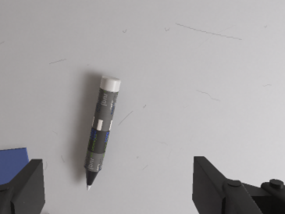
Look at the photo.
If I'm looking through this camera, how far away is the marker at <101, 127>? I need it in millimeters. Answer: about 266 mm
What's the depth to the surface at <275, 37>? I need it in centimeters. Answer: about 27.5 cm
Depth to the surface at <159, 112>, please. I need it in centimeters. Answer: about 28.4 cm
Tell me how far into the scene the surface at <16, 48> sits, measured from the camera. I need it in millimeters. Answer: about 260 mm
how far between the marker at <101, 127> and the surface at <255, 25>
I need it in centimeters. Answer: about 17.0 cm
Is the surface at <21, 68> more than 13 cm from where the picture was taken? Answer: yes
